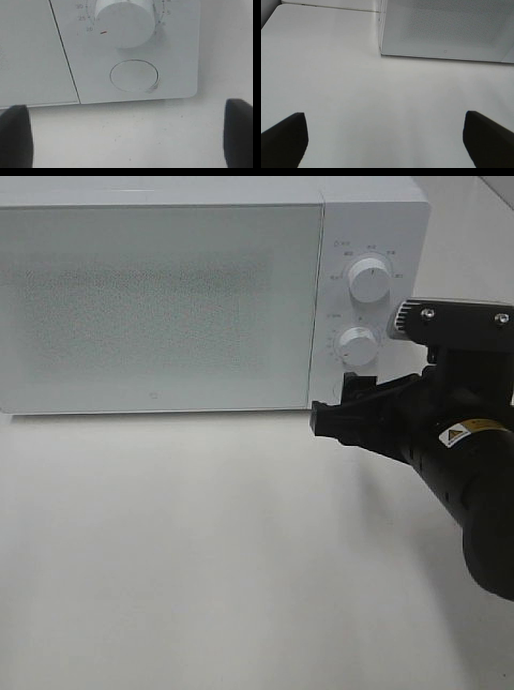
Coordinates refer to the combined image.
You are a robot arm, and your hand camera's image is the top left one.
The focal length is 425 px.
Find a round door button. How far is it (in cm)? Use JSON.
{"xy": [134, 76], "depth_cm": 28.8}
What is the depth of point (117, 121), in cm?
30.5
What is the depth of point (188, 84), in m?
0.293
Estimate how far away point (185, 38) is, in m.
0.265
